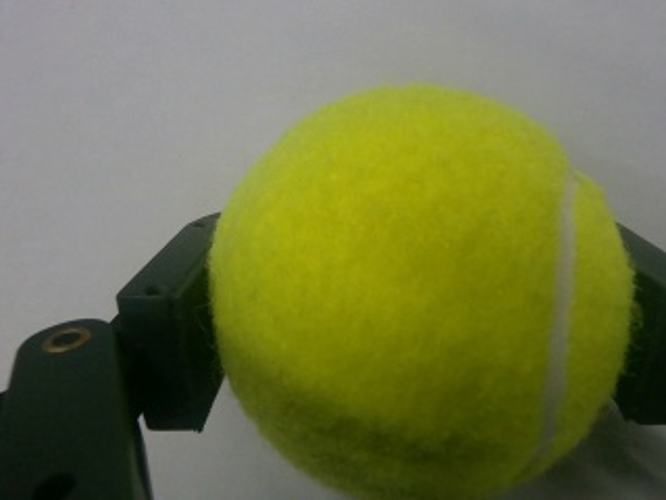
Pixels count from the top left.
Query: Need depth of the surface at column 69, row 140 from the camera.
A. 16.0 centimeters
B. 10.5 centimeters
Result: A.
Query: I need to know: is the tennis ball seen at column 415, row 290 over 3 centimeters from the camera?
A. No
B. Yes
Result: B.
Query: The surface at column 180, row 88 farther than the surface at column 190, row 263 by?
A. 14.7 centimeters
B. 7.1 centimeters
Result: B.
